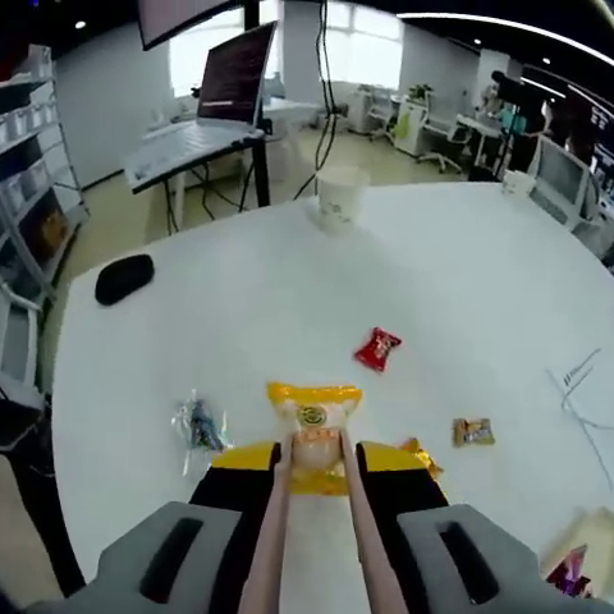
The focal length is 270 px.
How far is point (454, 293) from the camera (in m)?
0.319
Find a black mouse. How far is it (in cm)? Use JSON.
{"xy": [124, 278], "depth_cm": 29.7}
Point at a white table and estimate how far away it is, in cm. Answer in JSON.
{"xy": [481, 294], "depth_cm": 32.1}
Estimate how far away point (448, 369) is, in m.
0.251
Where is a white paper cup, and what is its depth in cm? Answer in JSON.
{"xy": [340, 198], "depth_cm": 34.7}
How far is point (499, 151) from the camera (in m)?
2.556
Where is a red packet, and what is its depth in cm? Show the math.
Position in the image: (377, 347)
Edges: (366, 366), (387, 333)
Apparent span = √((387 − 366)² + (366 − 333)²) = 39 px
Actual span ≈ 3.9 cm
Depth = focal length × actual span / apparent span = 270 × 3.9 / 39 = 27.0 cm
